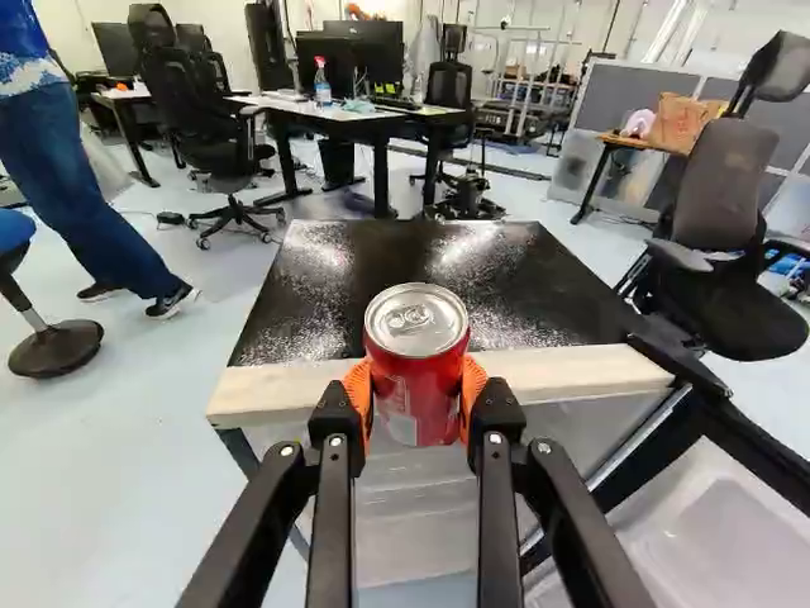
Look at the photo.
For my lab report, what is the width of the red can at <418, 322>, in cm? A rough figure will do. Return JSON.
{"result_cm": 5}

